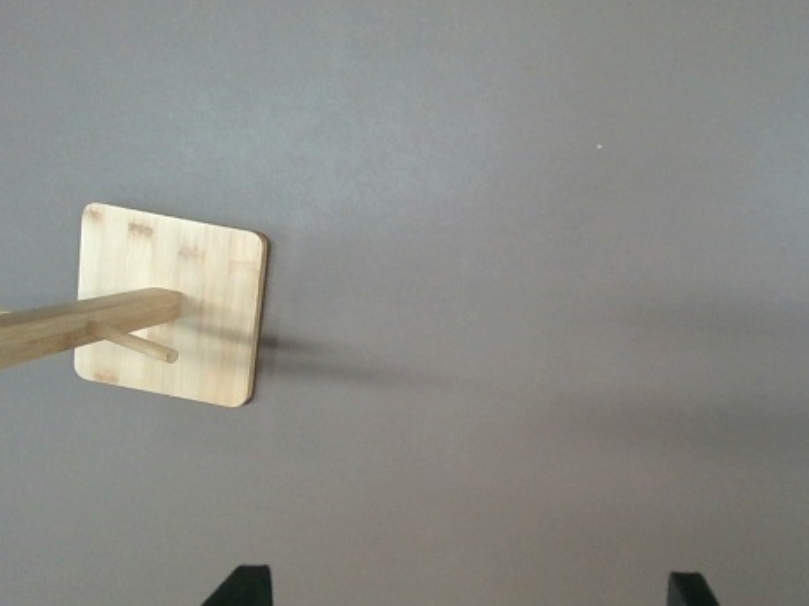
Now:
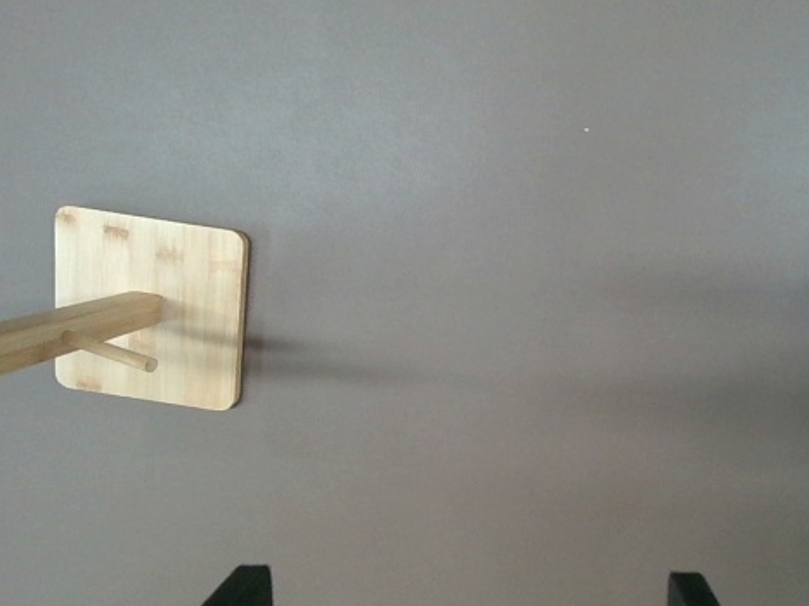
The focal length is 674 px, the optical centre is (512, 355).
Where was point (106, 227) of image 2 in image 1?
[131, 225]
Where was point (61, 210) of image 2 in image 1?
[88, 207]
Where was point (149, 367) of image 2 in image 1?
[170, 359]
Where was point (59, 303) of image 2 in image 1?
[82, 296]
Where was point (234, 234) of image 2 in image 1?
[254, 235]
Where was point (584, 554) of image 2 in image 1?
[583, 562]
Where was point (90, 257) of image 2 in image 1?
[114, 253]
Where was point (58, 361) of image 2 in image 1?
[78, 351]
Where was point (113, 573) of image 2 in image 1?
[119, 564]
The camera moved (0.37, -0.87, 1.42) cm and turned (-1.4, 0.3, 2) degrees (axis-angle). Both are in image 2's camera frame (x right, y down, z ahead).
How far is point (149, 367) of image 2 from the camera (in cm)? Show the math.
Same point in image 1: (170, 359)
Lens distortion: small
With the camera's turn undone = (170, 359) rotated by (1.4, -0.3, -2) degrees = (166, 355)
Disparity in x = 166 − 149 = 17 px
Pixels from centre = 166 − 512 = -346 px
Depth = (focal length × move right − pixels from centre × move ahead) ÷ disparity = (674 × 0.37 − (-346) × 1.42) ÷ 17 = (249.38 − (-491.32)) ÷ 17 = 740.7 ÷ 17 = 43.6 cm
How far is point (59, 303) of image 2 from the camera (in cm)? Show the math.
Same point in image 1: (82, 296)
Lens distortion: small
With the camera's turn undone = (82, 296) rotated by (1.4, -0.3, -2) degrees = (74, 294)
Disparity in x = 74 − 59 = 15 px
Pixels from centre = 74 − 512 = -438 px
Depth = (focal length × move right − pixels from centre × move ahead) ÷ disparity = (674 × 0.37 − (-438) × 1.42) ÷ 15 = (249.38 − (-621.96)) ÷ 15 = 871.34 ÷ 15 = 58.1 cm
